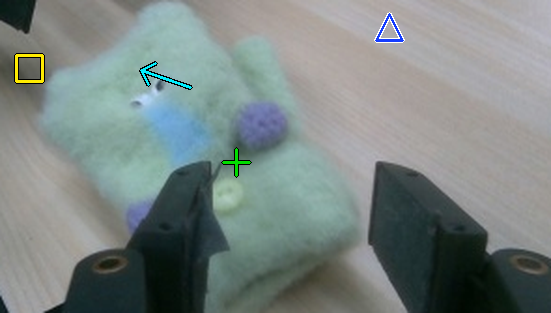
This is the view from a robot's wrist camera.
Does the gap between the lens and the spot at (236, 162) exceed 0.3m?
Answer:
No
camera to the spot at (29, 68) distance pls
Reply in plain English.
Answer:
About 0.230m.
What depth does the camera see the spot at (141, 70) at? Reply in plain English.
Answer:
Close to 0.144m.
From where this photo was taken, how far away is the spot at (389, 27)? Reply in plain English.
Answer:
0.194m from the camera.
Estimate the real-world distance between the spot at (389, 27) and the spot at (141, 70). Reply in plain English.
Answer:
I get 0.117m.
